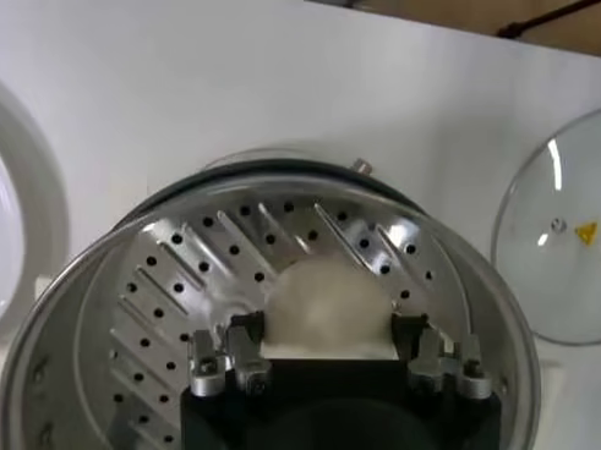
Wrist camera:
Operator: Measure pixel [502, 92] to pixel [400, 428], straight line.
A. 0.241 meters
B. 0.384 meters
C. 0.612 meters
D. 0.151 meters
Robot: B. 0.384 meters
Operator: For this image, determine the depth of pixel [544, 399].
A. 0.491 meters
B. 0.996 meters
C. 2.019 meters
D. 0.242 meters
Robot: D. 0.242 meters
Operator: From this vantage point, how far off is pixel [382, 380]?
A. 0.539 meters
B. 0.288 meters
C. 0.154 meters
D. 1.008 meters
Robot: C. 0.154 meters
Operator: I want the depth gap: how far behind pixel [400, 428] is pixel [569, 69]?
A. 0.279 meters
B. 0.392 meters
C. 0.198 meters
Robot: A. 0.279 meters
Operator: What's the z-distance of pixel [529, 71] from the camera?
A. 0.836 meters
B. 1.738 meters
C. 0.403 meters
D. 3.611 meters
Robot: C. 0.403 meters
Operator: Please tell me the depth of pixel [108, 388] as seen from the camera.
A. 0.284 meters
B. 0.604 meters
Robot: A. 0.284 meters
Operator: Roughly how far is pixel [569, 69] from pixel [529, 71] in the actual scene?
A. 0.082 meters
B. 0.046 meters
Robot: B. 0.046 meters
